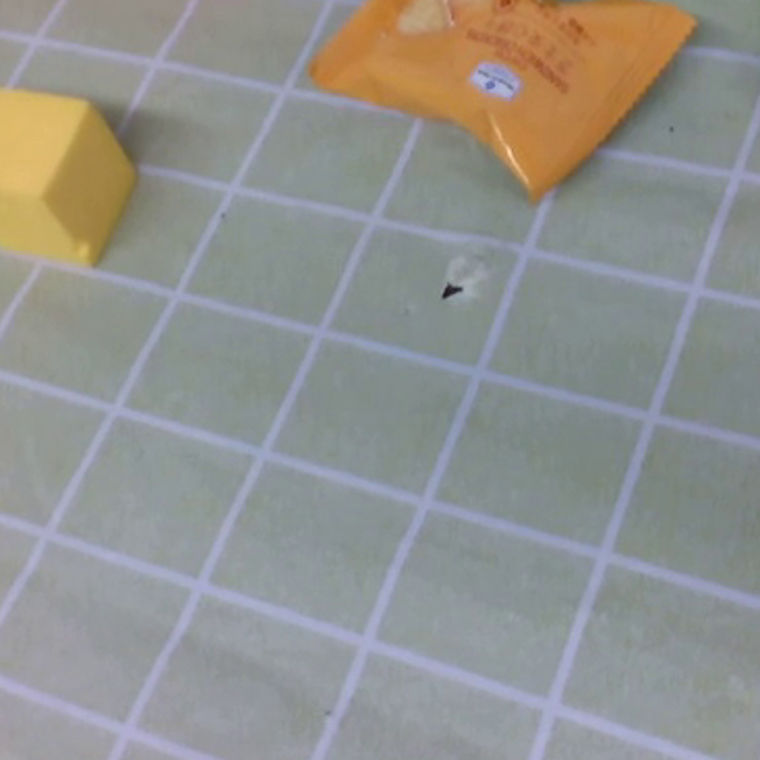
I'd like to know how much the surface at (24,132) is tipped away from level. roughly 1 degree
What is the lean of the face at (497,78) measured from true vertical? roughly 83 degrees
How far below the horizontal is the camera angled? roughly 59 degrees
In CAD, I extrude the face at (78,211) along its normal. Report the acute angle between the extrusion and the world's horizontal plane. roughly 3 degrees
